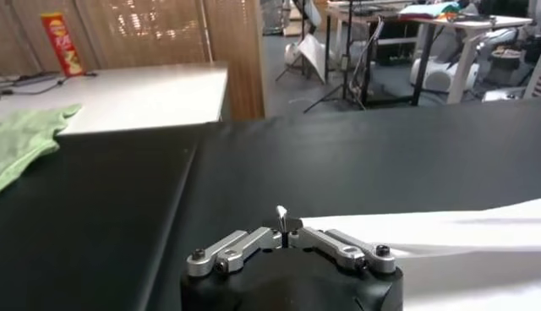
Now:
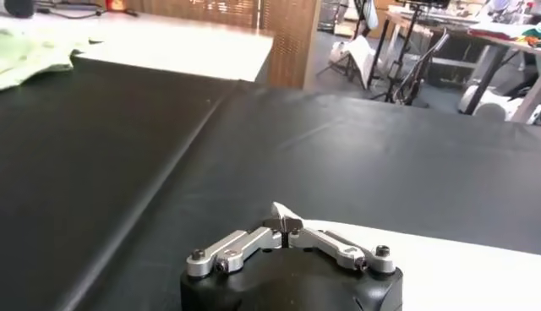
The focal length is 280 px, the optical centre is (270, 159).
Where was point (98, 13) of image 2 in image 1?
[60, 83]
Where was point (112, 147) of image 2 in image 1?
[120, 213]
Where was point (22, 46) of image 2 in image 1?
[4, 138]
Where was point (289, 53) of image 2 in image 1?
[244, 78]
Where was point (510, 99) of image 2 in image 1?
[450, 65]
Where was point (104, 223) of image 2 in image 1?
[135, 275]
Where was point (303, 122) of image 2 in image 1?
[267, 149]
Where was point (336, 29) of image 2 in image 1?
[285, 31]
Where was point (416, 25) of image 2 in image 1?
[353, 18]
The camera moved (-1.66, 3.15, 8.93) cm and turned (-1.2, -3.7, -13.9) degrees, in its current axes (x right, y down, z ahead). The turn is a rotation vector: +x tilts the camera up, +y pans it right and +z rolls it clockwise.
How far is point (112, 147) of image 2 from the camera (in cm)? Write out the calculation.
Match in image 1: (120, 213)
Lens distortion: small
Corrected for the turn = (120, 213) rotated by (1.2, 3.7, 13.9) degrees = (135, 171)
Disparity in y = 171 − 147 = 24 px
Pixels from centre = 171 − 159 = 12 px
Depth = (focal length × move down − pixels from centre × move ahead) ÷ disparity = (280 × 3.15 − 12 × 8.93) ÷ 24 = (882 − 107.16) ÷ 24 = 774.84 ÷ 24 = 32.3 cm
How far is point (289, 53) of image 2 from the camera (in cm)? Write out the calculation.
Match in image 1: (244, 78)
Lens distortion: small
Corrected for the turn = (244, 78) rotated by (1.2, 3.7, 13.9) degrees = (283, 70)
Disparity in y = 70 − 53 = 17 px
Pixels from centre = 70 − 159 = -89 px
Depth = (focal length × move down − pixels from centre × move ahead) ÷ disparity = (280 × 3.15 − (-89) × 8.93) ÷ 17 = (882 − (-794.77)) ÷ 17 = 1676.77 ÷ 17 = 98.6 cm
